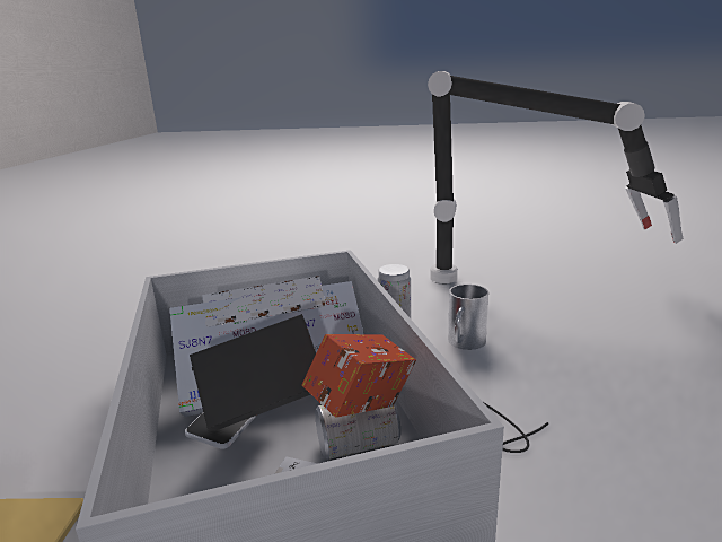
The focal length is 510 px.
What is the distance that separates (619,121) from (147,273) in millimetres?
1249

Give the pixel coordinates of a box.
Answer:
(253,372)

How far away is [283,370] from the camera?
27.26 inches

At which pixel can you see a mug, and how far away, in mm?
[467,316], 972 mm

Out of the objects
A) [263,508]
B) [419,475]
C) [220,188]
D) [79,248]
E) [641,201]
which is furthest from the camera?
[220,188]

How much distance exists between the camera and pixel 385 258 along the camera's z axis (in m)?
1.505

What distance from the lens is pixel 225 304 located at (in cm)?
85.9

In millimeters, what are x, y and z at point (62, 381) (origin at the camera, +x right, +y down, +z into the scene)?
(-555, 205, 950)

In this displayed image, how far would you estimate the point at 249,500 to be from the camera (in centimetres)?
46.4

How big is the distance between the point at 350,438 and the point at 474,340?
38.8 centimetres

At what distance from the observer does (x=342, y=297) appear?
902 millimetres

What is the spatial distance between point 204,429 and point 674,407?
2.357 ft

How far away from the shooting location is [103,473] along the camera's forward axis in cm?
48.9

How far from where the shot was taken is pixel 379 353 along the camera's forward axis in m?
0.651

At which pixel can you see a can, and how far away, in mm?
[357,430], 699 mm

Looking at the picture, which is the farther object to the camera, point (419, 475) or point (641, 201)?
point (641, 201)

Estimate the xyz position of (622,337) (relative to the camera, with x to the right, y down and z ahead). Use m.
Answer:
(0.522, 0.132, 1.020)

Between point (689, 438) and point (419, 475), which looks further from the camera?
point (689, 438)

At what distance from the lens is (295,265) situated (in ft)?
3.378

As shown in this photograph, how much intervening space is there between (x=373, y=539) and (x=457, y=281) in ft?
2.830
